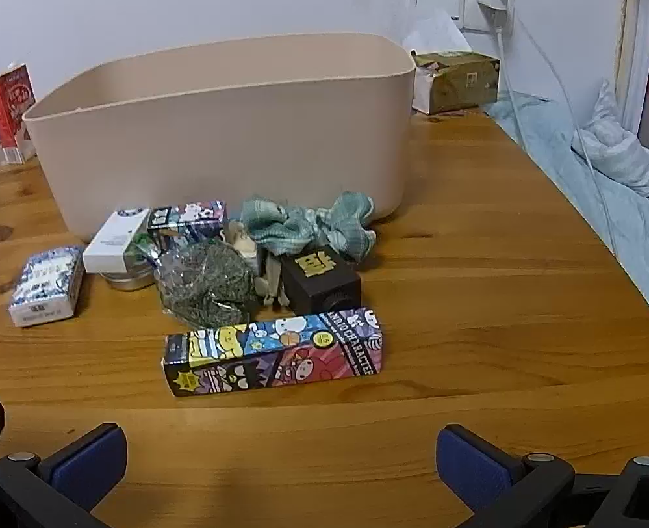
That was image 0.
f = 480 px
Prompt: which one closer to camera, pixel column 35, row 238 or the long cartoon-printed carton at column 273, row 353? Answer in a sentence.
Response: The closer one is the long cartoon-printed carton at column 273, row 353.

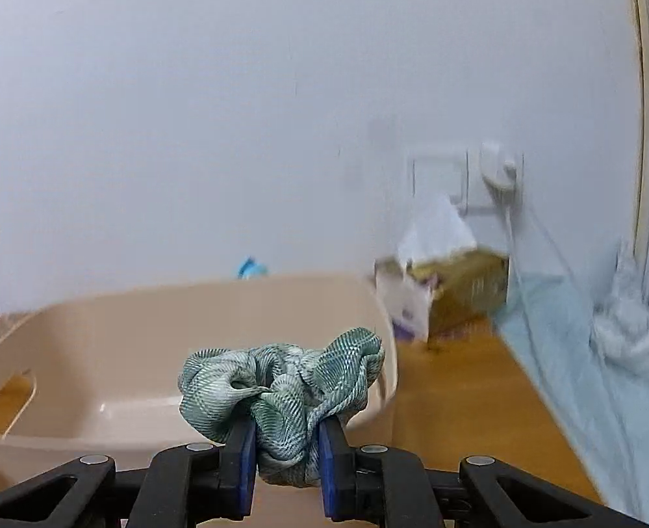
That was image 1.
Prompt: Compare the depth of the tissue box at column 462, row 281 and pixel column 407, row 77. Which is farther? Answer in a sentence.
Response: Pixel column 407, row 77 lies farther out.

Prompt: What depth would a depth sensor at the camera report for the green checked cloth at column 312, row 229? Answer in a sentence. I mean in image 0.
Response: It's 28.6 cm away.

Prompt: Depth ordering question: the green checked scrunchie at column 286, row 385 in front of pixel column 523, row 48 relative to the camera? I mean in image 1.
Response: Yes

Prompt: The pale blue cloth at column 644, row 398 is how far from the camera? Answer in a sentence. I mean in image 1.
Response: That's 46.5 cm.

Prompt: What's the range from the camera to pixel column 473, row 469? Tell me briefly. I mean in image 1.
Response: 8.5 cm.

